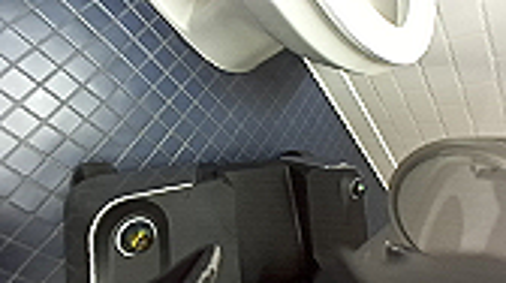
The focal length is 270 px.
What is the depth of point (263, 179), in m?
0.614
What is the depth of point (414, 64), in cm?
79.8
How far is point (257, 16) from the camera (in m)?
0.442
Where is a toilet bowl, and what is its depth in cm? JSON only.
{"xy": [359, 34], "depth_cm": 38.9}
